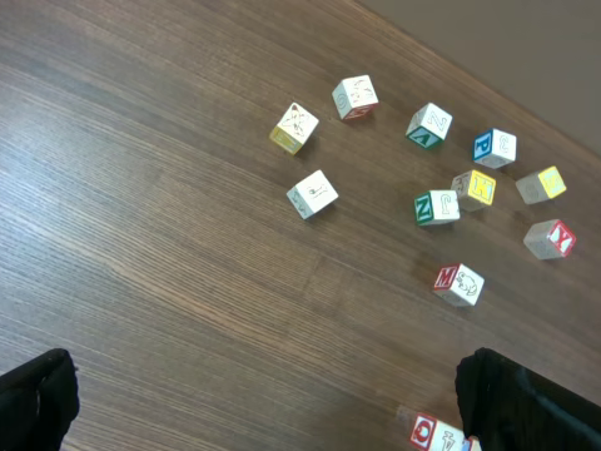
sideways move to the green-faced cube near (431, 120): right: 15.8 cm
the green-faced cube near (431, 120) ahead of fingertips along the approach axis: 34.4 cm
